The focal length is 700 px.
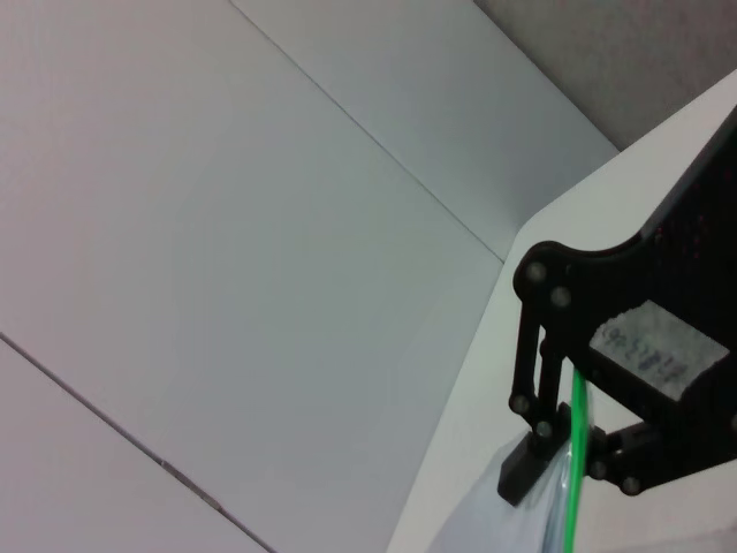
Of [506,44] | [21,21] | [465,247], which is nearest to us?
[21,21]

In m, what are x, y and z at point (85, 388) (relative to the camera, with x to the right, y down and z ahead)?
(-0.154, 0.061, 0.397)

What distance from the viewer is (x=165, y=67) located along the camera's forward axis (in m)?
0.529

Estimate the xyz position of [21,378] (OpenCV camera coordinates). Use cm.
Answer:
(-18.3, 5.3, 38.3)

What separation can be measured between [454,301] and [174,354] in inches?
11.57

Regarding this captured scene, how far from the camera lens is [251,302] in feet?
1.629

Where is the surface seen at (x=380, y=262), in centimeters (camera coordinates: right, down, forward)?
(1.7, -1.5, 60.4)

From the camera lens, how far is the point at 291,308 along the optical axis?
1.701 feet

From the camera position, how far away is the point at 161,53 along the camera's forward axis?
53.3 cm

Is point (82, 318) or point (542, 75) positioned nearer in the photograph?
point (82, 318)

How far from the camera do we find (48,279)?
1.350 feet

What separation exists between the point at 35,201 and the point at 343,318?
234 millimetres

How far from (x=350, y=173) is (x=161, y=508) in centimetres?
33.3

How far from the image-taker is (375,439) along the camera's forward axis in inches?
20.65

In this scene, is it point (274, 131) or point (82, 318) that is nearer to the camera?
point (82, 318)

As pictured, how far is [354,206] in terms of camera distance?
609 millimetres

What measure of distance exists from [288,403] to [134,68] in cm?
26.5

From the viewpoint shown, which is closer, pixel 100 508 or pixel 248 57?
pixel 100 508

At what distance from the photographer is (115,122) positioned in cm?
48.2

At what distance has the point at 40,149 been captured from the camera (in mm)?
441

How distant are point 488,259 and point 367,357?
218 millimetres

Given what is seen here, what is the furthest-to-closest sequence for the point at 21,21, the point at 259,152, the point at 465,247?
the point at 465,247 > the point at 259,152 > the point at 21,21

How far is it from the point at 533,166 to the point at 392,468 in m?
0.469
